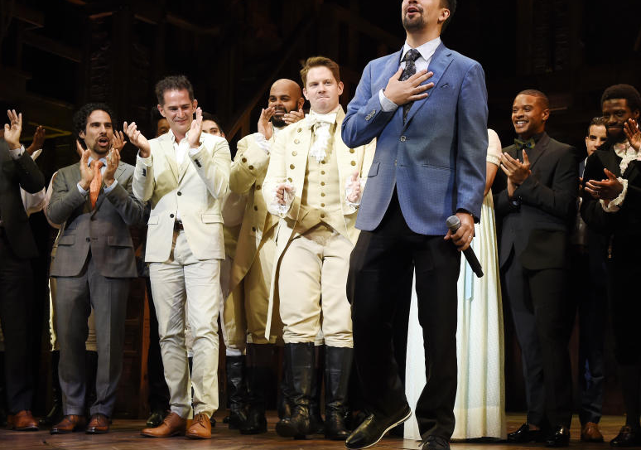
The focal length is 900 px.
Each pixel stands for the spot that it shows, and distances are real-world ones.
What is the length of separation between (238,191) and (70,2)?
18.1 ft

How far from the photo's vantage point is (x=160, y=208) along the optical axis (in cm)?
465

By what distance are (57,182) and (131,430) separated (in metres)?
1.42

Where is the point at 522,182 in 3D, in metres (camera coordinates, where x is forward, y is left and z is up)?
(4.49, -1.01, 0.21)

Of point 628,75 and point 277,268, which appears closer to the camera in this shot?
point 277,268

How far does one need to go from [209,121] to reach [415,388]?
2194mm

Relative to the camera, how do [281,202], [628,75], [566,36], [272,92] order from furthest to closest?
1. [566,36]
2. [628,75]
3. [272,92]
4. [281,202]

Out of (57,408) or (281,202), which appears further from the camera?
(57,408)

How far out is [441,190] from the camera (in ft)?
10.4

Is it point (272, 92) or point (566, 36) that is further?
point (566, 36)

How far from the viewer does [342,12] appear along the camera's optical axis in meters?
9.29

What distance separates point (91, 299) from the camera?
16.0ft

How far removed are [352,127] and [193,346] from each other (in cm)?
176

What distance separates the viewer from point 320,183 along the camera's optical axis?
179 inches

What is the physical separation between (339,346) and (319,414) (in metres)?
0.39

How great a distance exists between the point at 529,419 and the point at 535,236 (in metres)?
0.91

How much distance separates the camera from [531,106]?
4694mm

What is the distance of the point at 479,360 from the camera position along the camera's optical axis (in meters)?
4.41

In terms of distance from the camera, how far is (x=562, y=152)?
4.58 metres

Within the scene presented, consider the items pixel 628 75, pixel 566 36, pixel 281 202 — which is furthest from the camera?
pixel 566 36

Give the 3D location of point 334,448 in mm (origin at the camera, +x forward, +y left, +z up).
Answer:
(3694, -59, -910)

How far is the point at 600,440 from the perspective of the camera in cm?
462

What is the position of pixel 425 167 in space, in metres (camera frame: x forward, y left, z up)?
(3.16, -0.37, 0.20)
